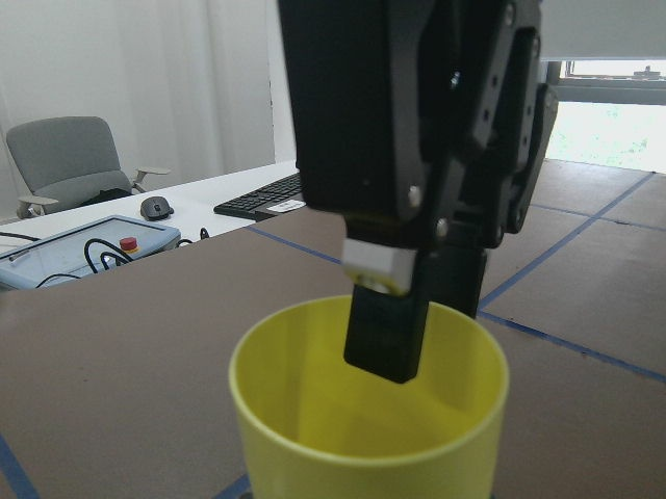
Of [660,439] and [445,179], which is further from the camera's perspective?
[660,439]

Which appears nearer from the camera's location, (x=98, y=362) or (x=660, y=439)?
(x=660, y=439)

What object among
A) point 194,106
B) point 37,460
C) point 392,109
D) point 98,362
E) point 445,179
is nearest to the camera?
point 392,109

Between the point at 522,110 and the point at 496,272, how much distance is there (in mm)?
438

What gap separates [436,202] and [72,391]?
38.3cm

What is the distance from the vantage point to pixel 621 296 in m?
0.527

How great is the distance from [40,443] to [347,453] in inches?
11.53

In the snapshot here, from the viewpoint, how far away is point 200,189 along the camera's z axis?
134.3cm

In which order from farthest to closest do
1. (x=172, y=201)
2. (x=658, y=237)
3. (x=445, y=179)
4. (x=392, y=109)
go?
(x=172, y=201)
(x=658, y=237)
(x=445, y=179)
(x=392, y=109)

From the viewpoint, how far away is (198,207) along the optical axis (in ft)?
3.924

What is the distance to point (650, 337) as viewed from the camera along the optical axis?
45.5 cm

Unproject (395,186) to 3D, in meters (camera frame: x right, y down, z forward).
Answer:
(0.016, -0.016, 0.122)

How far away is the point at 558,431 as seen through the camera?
34.8 centimetres

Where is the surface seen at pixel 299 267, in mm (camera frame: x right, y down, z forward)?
(-43, 21, 614)

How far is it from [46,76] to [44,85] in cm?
4.2

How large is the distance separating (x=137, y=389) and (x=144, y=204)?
0.820 metres

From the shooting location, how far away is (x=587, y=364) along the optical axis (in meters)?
0.418

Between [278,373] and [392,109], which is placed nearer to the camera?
[392,109]

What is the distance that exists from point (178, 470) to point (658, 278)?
1.826 feet

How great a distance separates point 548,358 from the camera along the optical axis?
42.9 cm

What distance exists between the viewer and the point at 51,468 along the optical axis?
32.4cm

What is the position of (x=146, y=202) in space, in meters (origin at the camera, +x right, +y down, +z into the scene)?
(-0.441, -0.116, 1.141)

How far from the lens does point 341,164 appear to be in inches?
4.96
